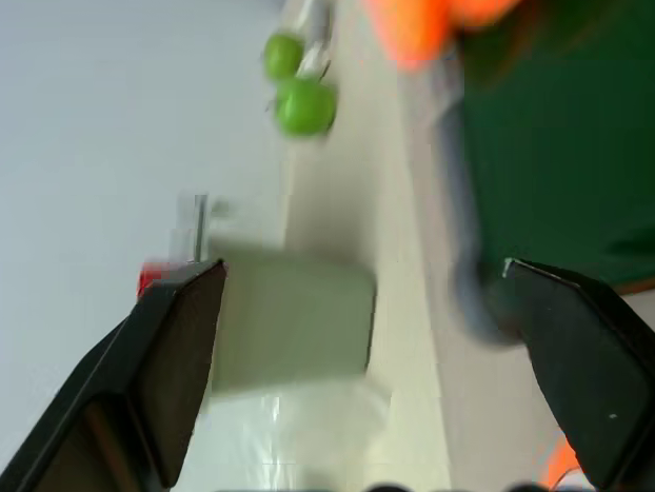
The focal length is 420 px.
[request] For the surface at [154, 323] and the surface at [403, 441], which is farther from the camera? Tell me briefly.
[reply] The surface at [403, 441], I'd say.
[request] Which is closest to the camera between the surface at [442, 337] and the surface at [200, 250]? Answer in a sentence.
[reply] Pretty sure it's the surface at [442, 337].
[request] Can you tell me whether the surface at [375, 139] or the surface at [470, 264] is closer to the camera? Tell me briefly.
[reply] the surface at [470, 264]
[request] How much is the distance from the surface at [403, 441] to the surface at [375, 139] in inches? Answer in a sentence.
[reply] My estimate is 9.7 inches.
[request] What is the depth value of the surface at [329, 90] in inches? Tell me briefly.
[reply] 18.0 inches, roughly.
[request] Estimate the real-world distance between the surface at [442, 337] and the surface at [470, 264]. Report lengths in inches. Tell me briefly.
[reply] approx 5.2 inches
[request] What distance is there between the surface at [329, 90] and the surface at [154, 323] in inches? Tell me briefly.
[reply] Roughly 17.0 inches.
